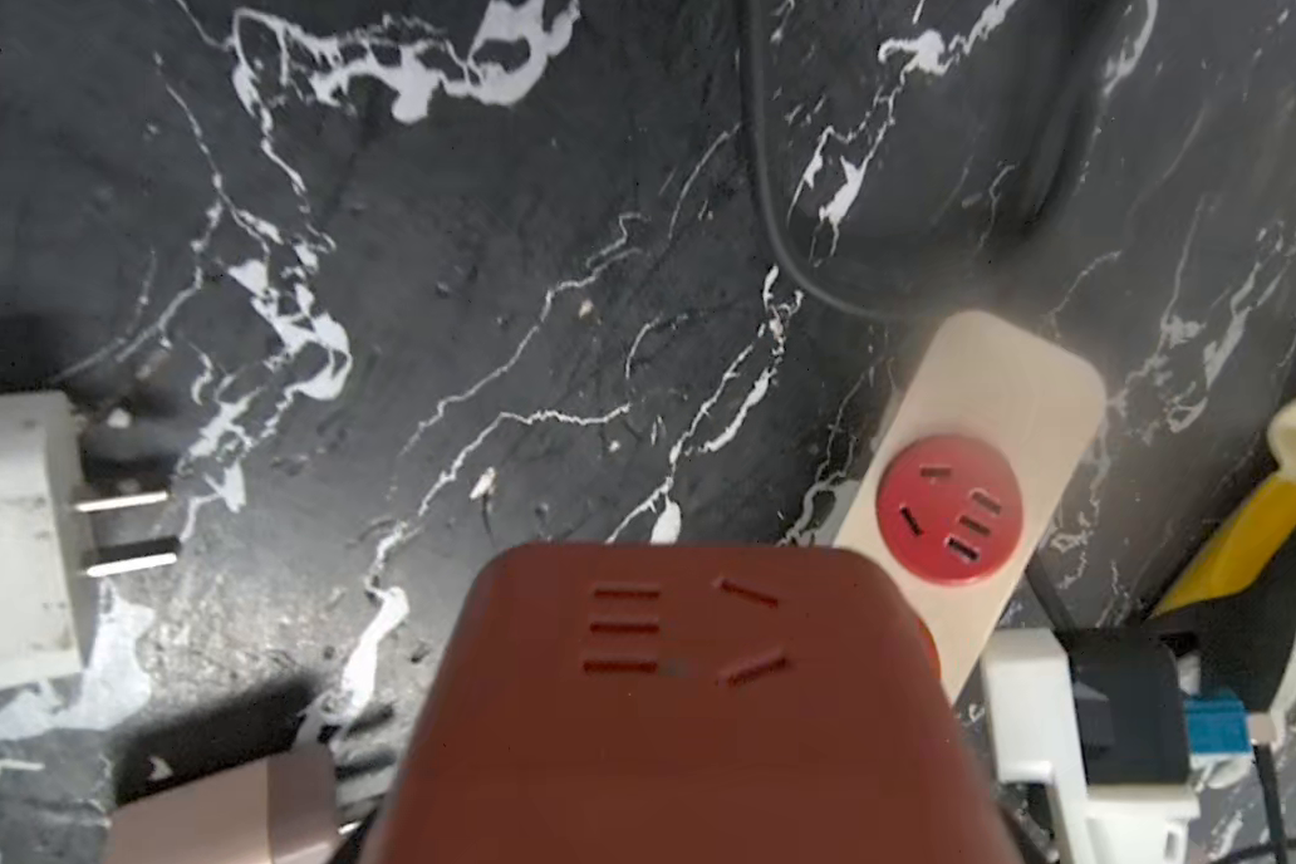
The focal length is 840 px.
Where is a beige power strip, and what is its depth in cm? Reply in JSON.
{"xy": [1007, 389], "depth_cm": 21.6}
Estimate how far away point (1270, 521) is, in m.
0.35
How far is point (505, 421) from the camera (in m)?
0.20
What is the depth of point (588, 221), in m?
0.19
